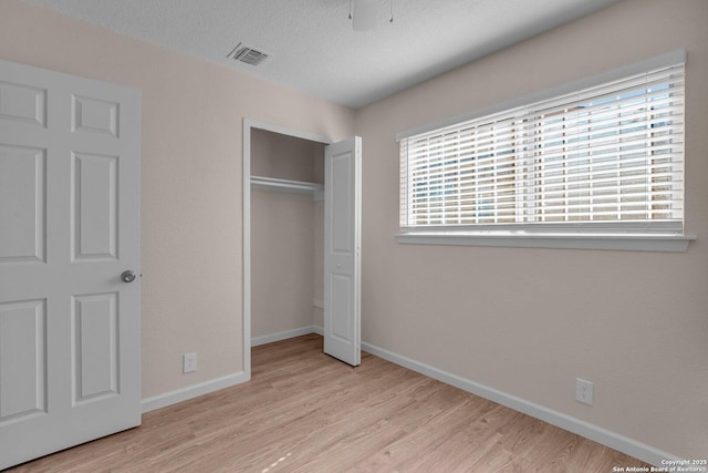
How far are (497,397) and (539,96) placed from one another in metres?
2.10

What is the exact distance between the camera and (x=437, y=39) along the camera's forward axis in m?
2.40

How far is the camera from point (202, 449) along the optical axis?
2.01 meters

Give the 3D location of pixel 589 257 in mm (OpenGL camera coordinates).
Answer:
(1410, -126, -2119)

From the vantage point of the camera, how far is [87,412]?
205 cm

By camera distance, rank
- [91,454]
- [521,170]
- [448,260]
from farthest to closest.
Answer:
[448,260], [521,170], [91,454]

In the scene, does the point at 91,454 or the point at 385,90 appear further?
the point at 385,90

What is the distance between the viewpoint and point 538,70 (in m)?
2.35

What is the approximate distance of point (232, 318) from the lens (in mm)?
2889

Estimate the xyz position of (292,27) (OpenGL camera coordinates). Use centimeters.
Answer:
(-39, 134, -226)

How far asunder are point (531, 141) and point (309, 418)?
2.39 metres

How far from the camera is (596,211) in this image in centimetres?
211

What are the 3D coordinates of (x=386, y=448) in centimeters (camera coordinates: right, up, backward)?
(19, -122, -203)

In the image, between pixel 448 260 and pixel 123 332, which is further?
pixel 448 260

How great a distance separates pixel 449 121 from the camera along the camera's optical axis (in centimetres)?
285

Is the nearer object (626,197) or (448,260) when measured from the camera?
(626,197)

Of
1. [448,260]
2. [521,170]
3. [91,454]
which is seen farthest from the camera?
[448,260]

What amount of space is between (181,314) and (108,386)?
619 mm

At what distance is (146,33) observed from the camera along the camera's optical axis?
2.34 metres

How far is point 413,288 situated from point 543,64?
6.39 feet

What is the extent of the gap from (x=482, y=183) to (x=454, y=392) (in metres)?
1.62

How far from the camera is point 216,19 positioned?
2.18 m

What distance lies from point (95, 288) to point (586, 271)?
293 cm
